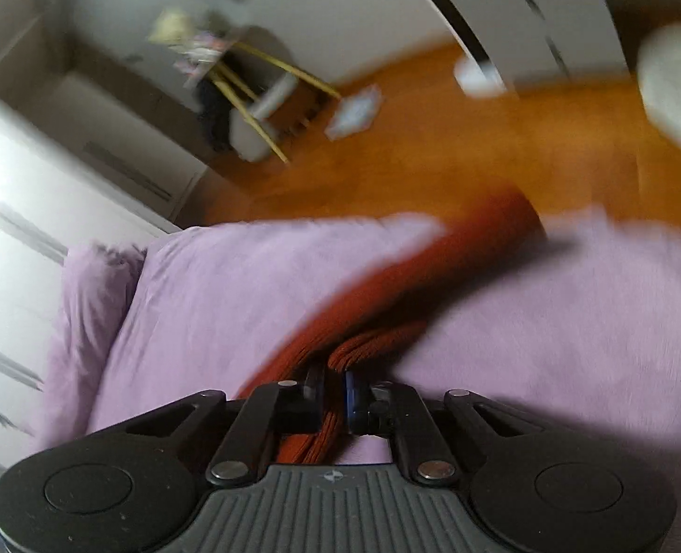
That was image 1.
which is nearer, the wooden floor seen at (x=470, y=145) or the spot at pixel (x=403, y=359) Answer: Checking the wooden floor seen at (x=470, y=145) against the spot at pixel (x=403, y=359), the one with less depth is the spot at pixel (x=403, y=359).
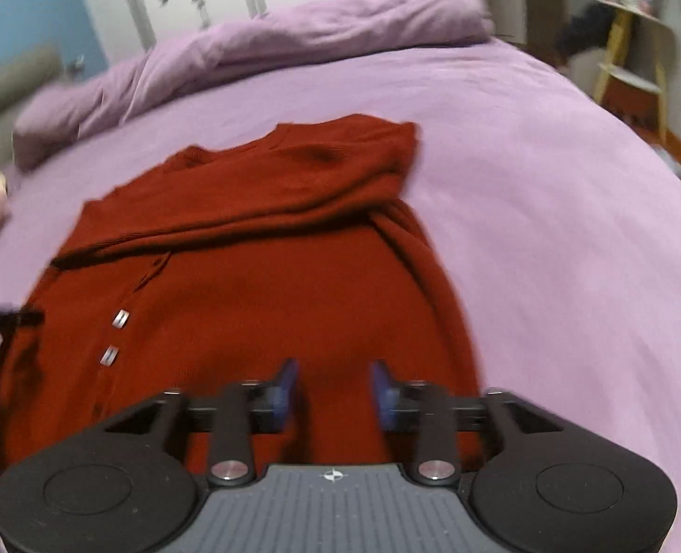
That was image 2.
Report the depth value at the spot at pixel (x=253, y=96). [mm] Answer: The camera sees the spot at pixel (x=253, y=96) at a depth of 601 mm.
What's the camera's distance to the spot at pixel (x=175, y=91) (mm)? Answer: From the look of it, the spot at pixel (x=175, y=91) is 798 mm from the camera.
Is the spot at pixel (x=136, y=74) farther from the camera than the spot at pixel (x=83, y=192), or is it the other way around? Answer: Between the spot at pixel (x=136, y=74) and the spot at pixel (x=83, y=192), the one lying at greater depth is the spot at pixel (x=136, y=74).
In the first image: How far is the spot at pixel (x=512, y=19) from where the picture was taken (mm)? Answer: Relative to the camera, the spot at pixel (x=512, y=19) sits at a depth of 660 mm.
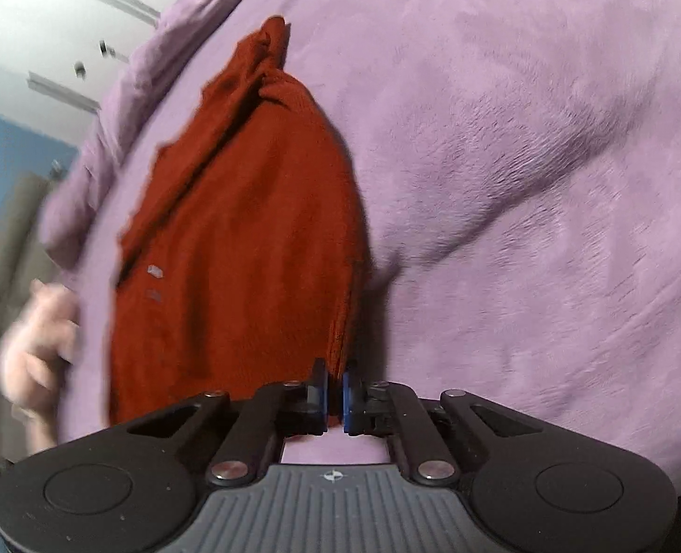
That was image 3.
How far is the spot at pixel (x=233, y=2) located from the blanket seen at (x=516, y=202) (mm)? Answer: The distance separating the spot at pixel (x=233, y=2) and the blanket seen at (x=516, y=202) is roughly 926 mm.
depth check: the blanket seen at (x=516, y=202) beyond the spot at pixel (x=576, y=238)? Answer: Yes
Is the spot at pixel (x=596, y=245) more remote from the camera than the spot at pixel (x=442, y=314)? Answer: No
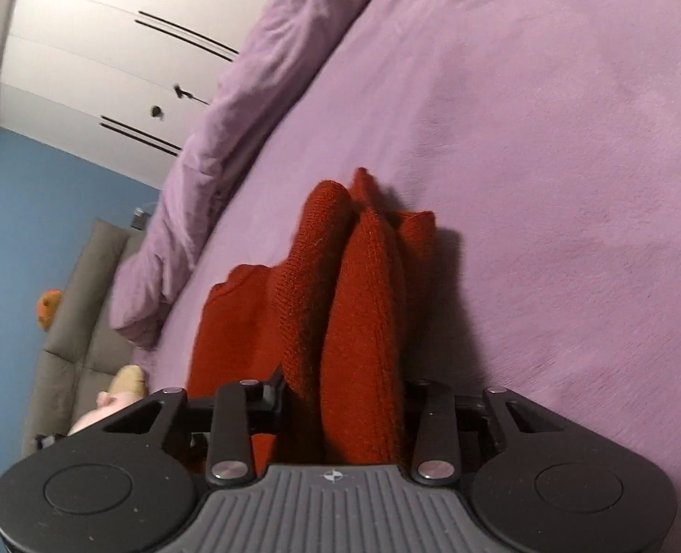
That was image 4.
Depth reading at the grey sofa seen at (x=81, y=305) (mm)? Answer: The distance from the camera to the grey sofa seen at (x=81, y=305) comes out to 1351 mm.
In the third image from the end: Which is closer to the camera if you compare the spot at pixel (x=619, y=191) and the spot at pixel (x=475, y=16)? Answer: Checking the spot at pixel (x=619, y=191) against the spot at pixel (x=475, y=16), the one with less depth is the spot at pixel (x=619, y=191).
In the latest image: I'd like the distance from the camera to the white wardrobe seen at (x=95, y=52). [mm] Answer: The distance from the camera to the white wardrobe seen at (x=95, y=52) comes out to 1384 mm.
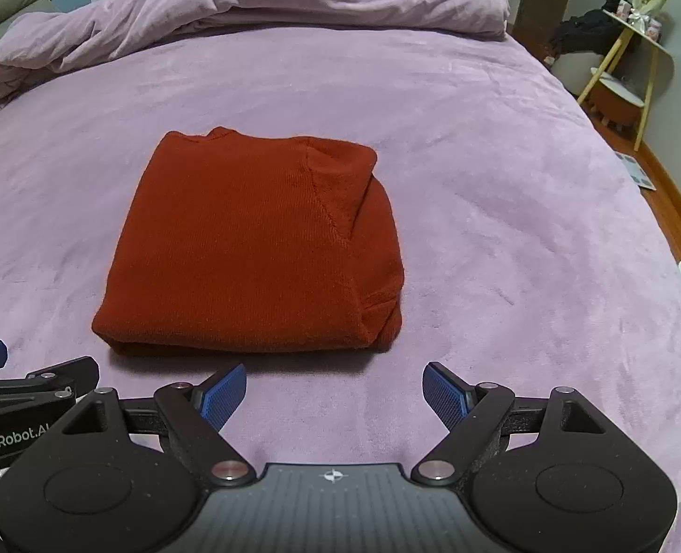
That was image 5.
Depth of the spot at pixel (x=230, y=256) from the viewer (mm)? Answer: Looking through the camera, the spot at pixel (x=230, y=256) is about 229 mm away.
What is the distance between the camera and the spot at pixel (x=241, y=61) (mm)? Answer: Relative to the camera, the spot at pixel (x=241, y=61) sits at a depth of 536 mm.
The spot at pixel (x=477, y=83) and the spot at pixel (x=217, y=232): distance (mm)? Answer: Measured in 3D, the distance from the spot at pixel (x=477, y=83) to the spot at pixel (x=217, y=232) is 507 mm.
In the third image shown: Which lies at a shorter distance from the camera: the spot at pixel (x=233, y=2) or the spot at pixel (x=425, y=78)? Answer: When the spot at pixel (x=233, y=2) and the spot at pixel (x=425, y=78) are compared by distance to the camera, the closer is the spot at pixel (x=425, y=78).
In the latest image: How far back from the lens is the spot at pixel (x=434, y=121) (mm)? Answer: The distance from the camera to the spot at pixel (x=434, y=121) comes out to 413 mm.
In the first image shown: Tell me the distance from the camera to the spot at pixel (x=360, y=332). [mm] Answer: Seen from the camera, the spot at pixel (x=360, y=332) lies at a depth of 154 mm.
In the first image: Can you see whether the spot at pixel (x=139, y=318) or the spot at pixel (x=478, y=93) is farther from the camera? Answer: Of the two, the spot at pixel (x=139, y=318) and the spot at pixel (x=478, y=93), the farther is the spot at pixel (x=478, y=93).
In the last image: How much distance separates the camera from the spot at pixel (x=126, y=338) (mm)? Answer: Along the camera's viewing axis, the spot at pixel (x=126, y=338) is 205 mm out.
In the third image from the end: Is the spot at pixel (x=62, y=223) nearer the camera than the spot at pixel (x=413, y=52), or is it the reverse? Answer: Between the spot at pixel (x=62, y=223) and the spot at pixel (x=413, y=52), the one that comes first in depth is the spot at pixel (x=413, y=52).
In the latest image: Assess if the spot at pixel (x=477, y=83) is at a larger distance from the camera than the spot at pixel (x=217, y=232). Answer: Yes
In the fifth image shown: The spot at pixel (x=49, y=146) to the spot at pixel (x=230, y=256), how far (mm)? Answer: The 3D distance between the spot at pixel (x=49, y=146) and the spot at pixel (x=230, y=256) comes to 516 mm.
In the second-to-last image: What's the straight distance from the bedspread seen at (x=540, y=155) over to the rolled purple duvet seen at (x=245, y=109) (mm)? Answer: The segment joining the bedspread seen at (x=540, y=155) and the rolled purple duvet seen at (x=245, y=109) has a length of 633 mm.
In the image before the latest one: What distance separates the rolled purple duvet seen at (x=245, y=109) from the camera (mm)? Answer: The range from the camera to the rolled purple duvet seen at (x=245, y=109) is 614 mm.
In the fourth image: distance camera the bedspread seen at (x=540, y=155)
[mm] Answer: Relative to the camera, the bedspread seen at (x=540, y=155) sits at a depth of 112 mm.
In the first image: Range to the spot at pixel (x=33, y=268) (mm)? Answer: The distance from the camera to the spot at pixel (x=33, y=268) comes out to 1387 mm.
